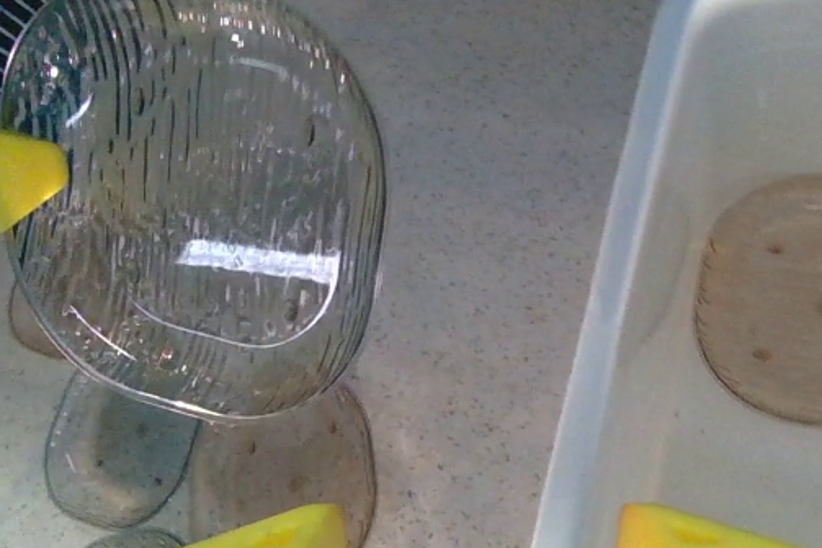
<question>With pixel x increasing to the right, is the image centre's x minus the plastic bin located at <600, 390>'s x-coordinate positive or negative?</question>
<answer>Negative</answer>
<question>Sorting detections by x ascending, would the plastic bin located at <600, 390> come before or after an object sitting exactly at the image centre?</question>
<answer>After</answer>
